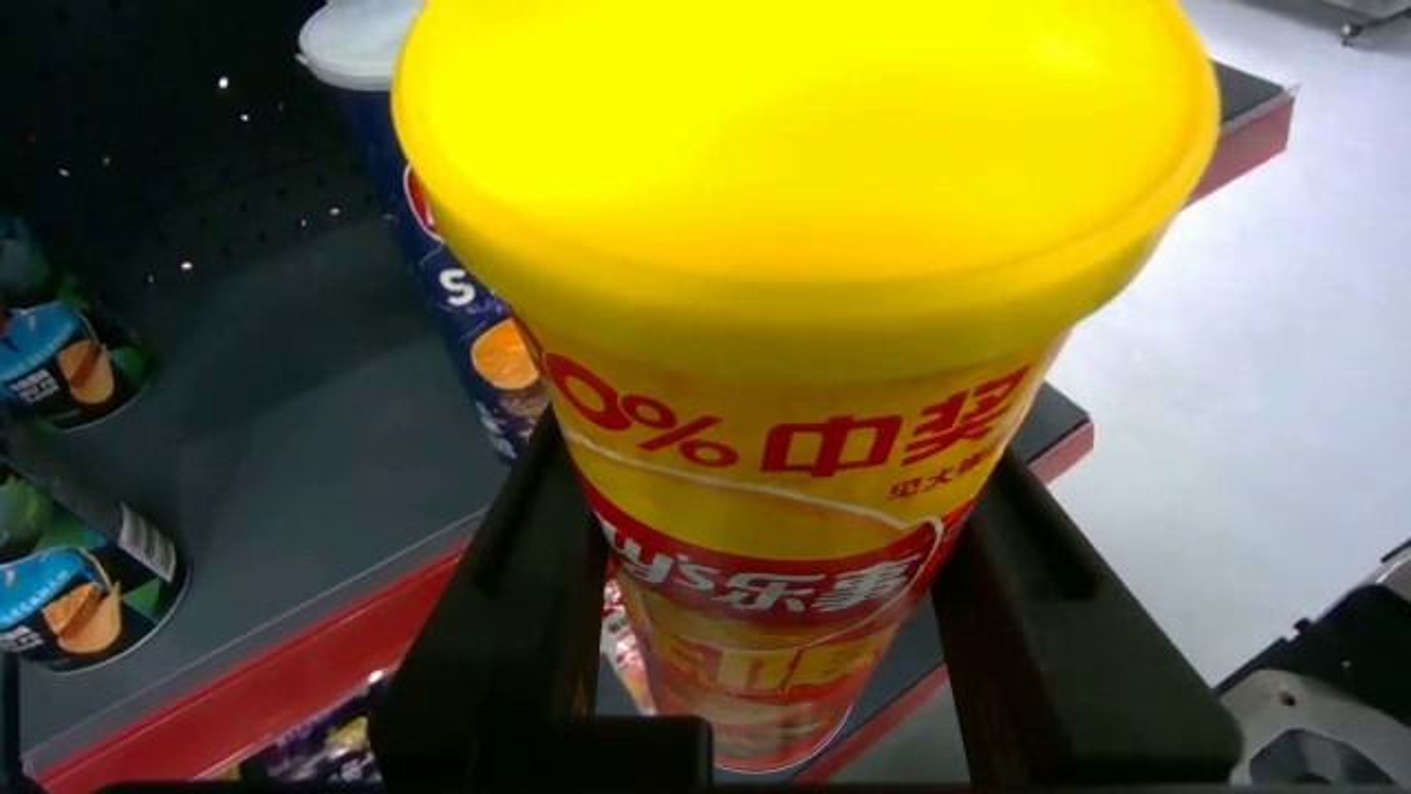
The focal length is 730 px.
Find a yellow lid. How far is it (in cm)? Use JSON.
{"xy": [790, 188], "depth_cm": 4.7}
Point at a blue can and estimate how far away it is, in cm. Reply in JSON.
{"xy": [336, 40], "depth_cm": 20.2}
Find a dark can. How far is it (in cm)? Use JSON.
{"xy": [71, 356], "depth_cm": 38.0}
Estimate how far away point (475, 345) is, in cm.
28.9
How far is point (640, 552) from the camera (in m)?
0.080
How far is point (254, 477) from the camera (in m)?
0.370
